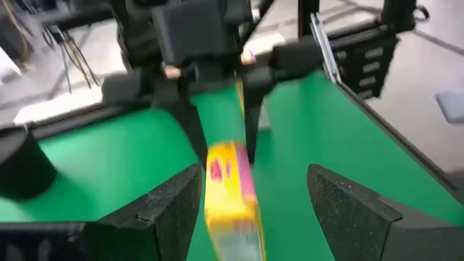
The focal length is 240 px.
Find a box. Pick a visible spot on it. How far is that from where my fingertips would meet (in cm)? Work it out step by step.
Where the fingertips would meet: pixel (255, 173), depth: about 11.0 cm
Box: pixel (231, 190), depth: about 18.0 cm
Forward = object depth - fingertip depth = 18.0 - 11.0 = 7.0 cm
Right of the fingertips: about -1.2 cm
Down from the fingertips: about 2.5 cm
Straight-line distance = sqrt(forward^2 + right^2 + down^2) = sqrt(7.0^2 + (-1.2)^2 + 2.5^2) = 7.5 cm
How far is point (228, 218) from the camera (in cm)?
16.6
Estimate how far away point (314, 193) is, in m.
0.098
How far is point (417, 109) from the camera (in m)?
1.529
